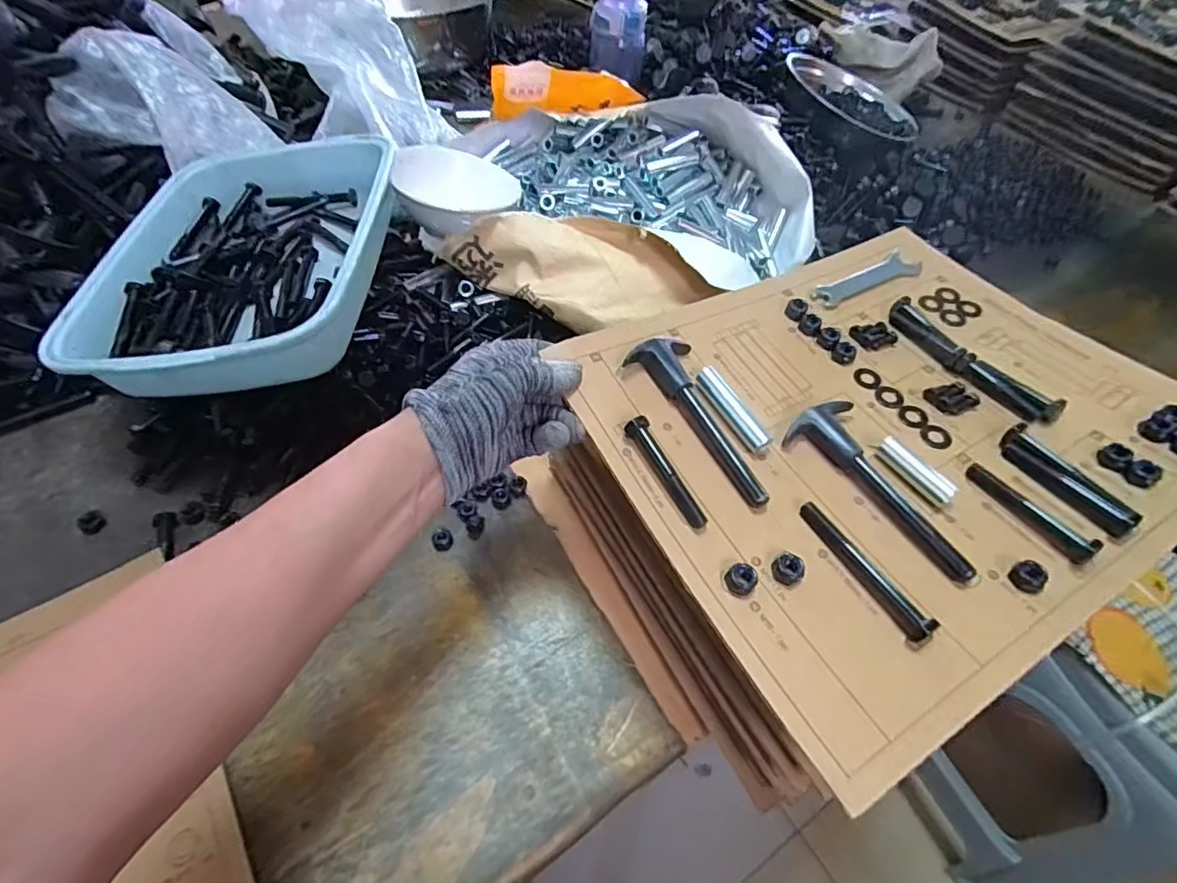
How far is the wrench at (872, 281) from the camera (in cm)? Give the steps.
Edges: (816, 300), (918, 262)
True span parallel to the image plane ≈ 8.9 cm
Apparent span = sqrt((918 - 816)^2 + (300 - 262)^2) = 109 px
Focal length ≈ 560 px
Depth = focal length * true span / apparent span = 560 * 8.9 / 109 = 45.7 cm
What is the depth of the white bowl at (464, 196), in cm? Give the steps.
Edges: (392, 189), (522, 189)
True span parallel to the image plane ≈ 14.1 cm
Apparent span = 522 - 392 = 130 px
Depth = focal length * true span / apparent span = 560 * 14.1 / 130 = 60.7 cm
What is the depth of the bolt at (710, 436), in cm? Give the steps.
Edges: (631, 349), (768, 500)
True span parallel to the image plane ≈ 13.1 cm
Apparent span = sqrt((768 - 631)^2 + (500 - 349)^2) = 204 px
Depth = focal length * true span / apparent span = 560 * 13.1 / 204 = 36.0 cm
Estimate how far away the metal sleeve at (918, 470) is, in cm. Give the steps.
Edges: (880, 443), (951, 502)
True span parallel to the image plane ≈ 5.7 cm
Apparent span = sqrt((951 - 880)^2 + (502 - 443)^2) = 92 px
Depth = focal length * true span / apparent span = 560 * 5.7 / 92 = 34.7 cm
